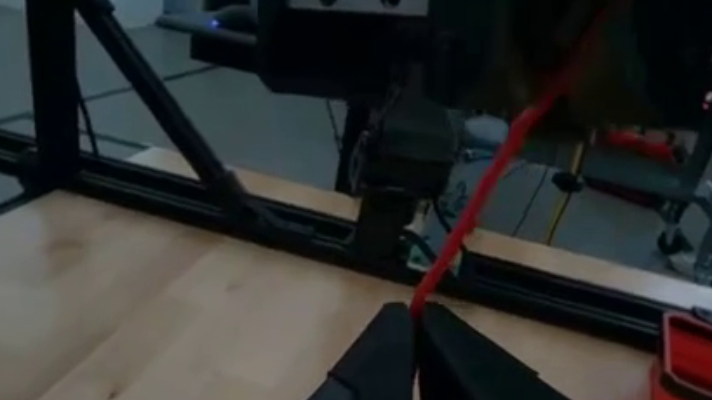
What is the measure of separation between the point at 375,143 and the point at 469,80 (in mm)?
363

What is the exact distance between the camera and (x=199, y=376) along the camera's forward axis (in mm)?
385

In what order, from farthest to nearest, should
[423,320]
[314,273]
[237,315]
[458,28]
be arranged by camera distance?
[314,273] > [237,315] > [458,28] > [423,320]

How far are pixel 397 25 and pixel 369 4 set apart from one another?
0.011m

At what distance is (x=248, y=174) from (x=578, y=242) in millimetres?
2163

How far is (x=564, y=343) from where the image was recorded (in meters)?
0.496

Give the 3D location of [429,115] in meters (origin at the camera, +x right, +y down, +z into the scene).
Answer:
(0.064, -0.073, 0.495)

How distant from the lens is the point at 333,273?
0.541 meters

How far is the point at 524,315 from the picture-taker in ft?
1.718

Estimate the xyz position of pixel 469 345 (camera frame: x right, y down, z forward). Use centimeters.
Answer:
(1.6, 2.1, 8.0)

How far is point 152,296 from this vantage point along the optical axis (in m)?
0.460

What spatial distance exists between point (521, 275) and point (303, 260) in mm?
220

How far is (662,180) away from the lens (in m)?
2.671

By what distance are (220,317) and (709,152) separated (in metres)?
2.850

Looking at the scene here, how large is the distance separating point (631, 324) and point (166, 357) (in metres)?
0.406

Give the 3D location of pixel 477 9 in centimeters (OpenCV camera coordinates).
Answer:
(3.0, -4.7, 14.3)

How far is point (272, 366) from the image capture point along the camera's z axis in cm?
40.8

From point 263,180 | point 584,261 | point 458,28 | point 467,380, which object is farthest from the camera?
point 263,180

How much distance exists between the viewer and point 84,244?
0.515m

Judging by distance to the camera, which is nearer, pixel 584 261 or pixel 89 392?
pixel 89 392

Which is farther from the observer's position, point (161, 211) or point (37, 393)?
point (161, 211)

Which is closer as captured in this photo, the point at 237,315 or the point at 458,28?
the point at 458,28

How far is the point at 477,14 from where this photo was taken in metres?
0.143
